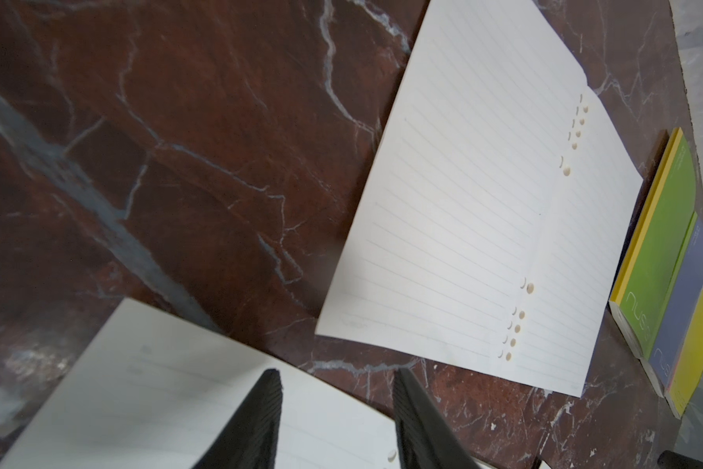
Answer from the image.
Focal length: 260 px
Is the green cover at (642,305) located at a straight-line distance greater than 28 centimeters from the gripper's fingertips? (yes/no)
Yes.
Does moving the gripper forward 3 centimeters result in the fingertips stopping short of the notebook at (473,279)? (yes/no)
Yes.
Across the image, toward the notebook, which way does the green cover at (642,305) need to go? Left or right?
left
